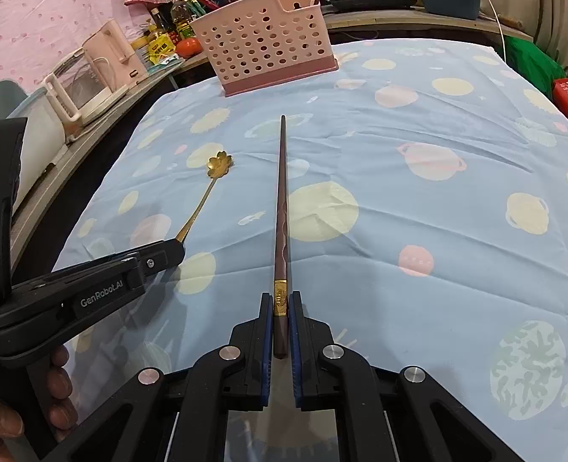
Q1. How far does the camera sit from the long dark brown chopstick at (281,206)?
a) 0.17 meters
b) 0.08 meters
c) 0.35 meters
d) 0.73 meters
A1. a

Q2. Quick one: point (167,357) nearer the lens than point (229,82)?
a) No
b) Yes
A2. b

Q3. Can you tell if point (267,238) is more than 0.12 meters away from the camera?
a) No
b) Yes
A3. b

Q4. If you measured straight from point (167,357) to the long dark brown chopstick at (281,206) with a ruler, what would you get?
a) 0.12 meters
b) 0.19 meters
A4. a

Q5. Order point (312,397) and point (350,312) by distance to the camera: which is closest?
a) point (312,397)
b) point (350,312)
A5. a

